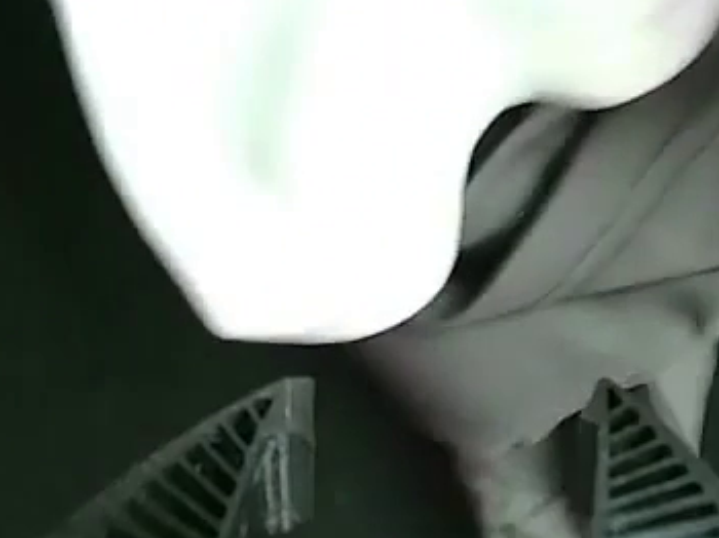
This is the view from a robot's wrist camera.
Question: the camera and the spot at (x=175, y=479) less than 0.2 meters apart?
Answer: Yep

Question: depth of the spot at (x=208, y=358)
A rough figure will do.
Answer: 0.23 meters

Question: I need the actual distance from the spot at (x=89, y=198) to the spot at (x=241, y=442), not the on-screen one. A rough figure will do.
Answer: 0.12 meters

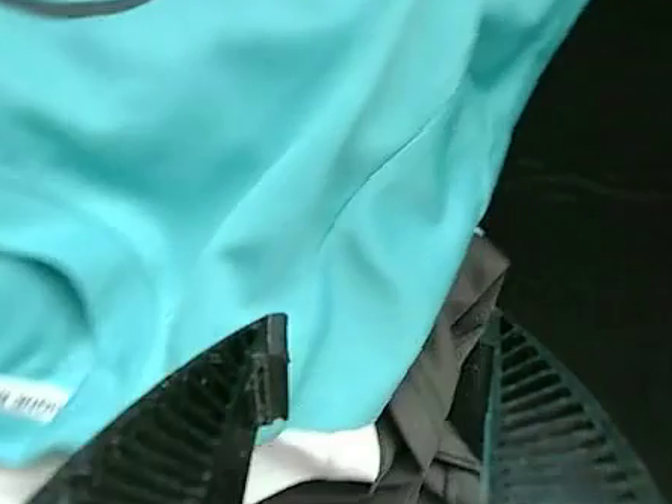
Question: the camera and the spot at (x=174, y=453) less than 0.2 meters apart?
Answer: Yep

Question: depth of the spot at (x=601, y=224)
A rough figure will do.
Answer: 0.27 meters

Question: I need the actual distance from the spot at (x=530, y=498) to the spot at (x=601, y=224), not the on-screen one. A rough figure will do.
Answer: 0.21 meters

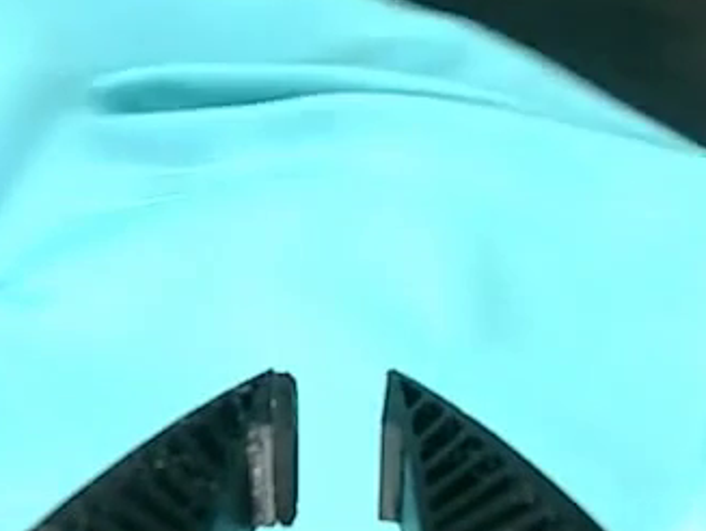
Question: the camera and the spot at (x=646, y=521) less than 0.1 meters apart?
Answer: Nope

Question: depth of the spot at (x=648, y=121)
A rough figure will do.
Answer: 0.17 meters

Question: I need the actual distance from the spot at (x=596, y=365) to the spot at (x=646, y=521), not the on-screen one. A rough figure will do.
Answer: 0.04 meters

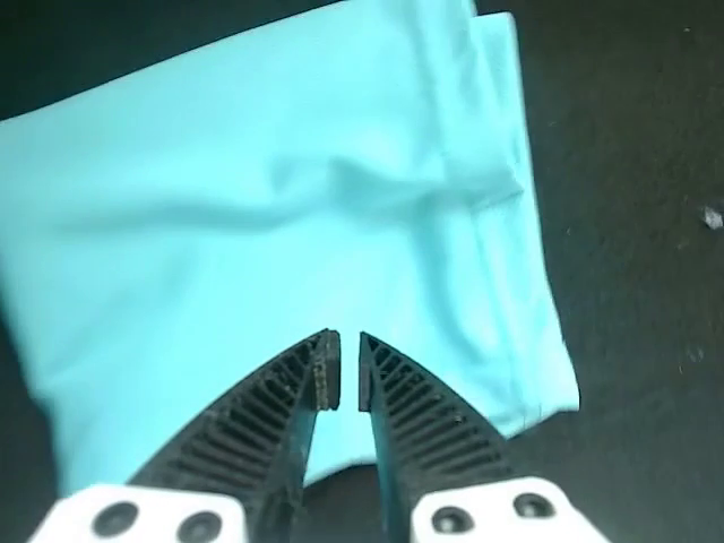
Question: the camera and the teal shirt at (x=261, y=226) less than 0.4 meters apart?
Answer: Yep

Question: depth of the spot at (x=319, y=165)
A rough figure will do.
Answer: 0.18 meters

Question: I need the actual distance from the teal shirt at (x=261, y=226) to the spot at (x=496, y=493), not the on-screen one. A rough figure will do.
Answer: 0.13 meters

